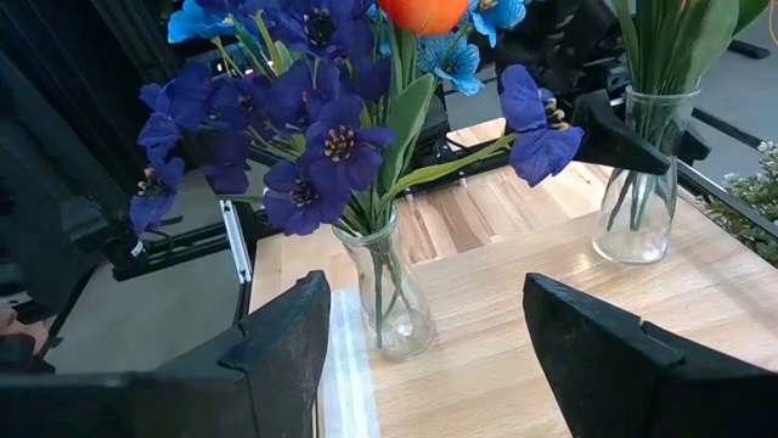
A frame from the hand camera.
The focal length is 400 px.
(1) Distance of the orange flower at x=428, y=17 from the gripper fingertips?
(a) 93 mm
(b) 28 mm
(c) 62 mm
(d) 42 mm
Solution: (a)
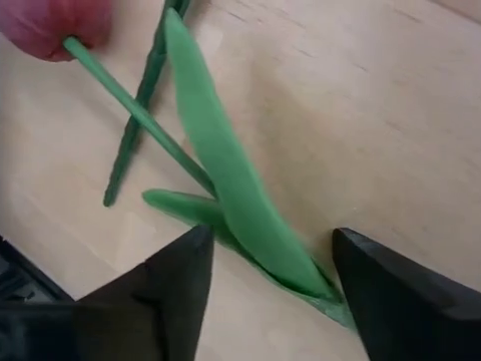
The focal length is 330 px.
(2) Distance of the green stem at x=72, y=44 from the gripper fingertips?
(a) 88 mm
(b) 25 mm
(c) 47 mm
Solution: (a)
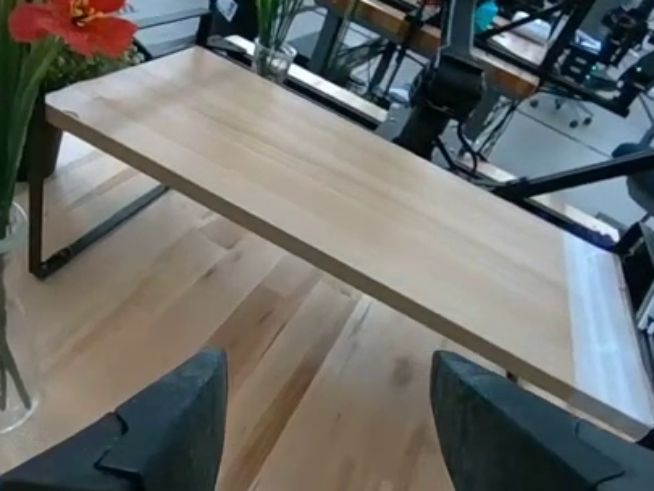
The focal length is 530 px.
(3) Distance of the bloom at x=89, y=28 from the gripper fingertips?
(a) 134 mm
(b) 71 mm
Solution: (a)
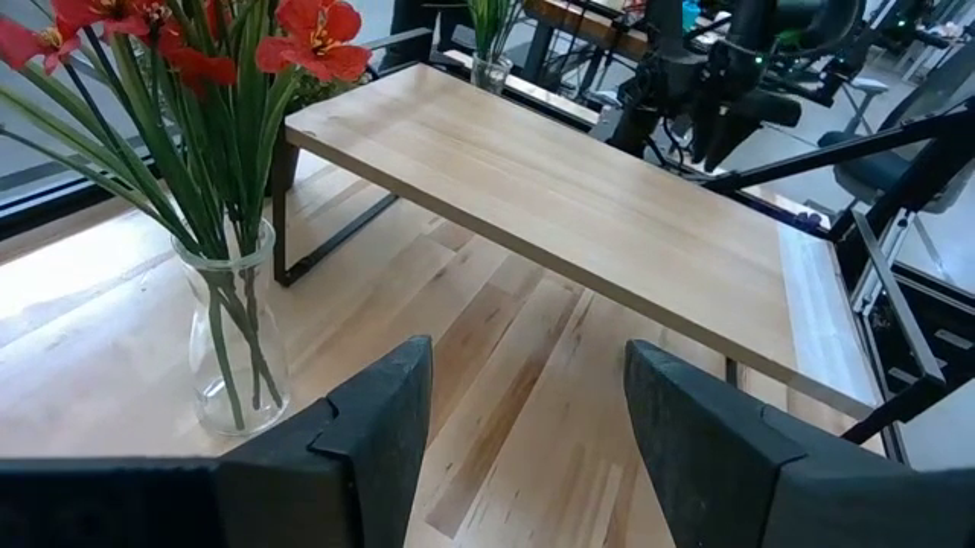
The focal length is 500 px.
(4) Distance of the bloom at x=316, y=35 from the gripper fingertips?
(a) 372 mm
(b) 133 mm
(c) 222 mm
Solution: (b)
